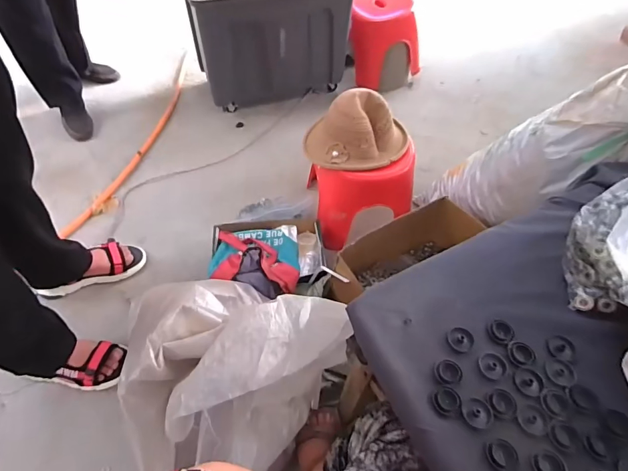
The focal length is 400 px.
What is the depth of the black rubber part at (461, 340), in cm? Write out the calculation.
Endpoints: (446, 339), (473, 339)
Actual size ≈ 3.5 cm
Apparent size = 473 - 446 = 27 px
Distance = focal length × actual size / apparent size = 400 × 3.5 / 27 = 51.9 cm
